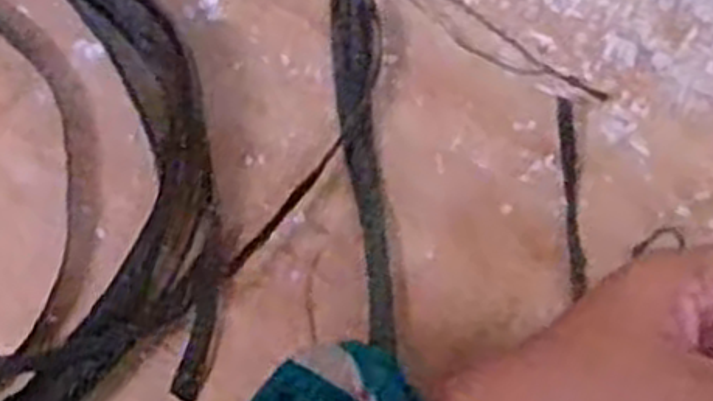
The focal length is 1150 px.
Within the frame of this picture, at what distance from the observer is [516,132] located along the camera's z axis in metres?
0.57

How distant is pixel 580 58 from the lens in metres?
0.60

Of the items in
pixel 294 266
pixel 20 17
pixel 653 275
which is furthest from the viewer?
pixel 20 17

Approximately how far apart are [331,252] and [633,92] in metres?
0.17

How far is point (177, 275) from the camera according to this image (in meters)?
0.50

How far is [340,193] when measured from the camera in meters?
0.54

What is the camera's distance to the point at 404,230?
536mm

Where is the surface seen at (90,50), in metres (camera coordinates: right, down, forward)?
(-0.133, -0.076, 0.568)

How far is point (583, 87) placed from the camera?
1.920ft

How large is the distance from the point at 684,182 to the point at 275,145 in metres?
0.19

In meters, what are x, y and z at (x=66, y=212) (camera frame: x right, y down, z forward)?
(-0.133, 0.005, 0.517)

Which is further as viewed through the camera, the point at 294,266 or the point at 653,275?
the point at 294,266

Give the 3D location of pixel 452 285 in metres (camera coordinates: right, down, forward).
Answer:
(0.042, 0.038, 0.524)

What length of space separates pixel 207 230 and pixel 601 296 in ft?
0.60

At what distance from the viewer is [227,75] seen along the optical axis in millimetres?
568

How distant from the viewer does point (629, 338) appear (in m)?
0.41

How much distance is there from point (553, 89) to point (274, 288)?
17.3 cm

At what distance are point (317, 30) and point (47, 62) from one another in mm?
138

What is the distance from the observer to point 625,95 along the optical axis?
0.58 meters

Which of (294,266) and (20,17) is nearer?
(294,266)

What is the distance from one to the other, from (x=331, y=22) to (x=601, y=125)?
142 millimetres

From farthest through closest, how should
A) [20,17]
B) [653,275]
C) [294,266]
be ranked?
1. [20,17]
2. [294,266]
3. [653,275]
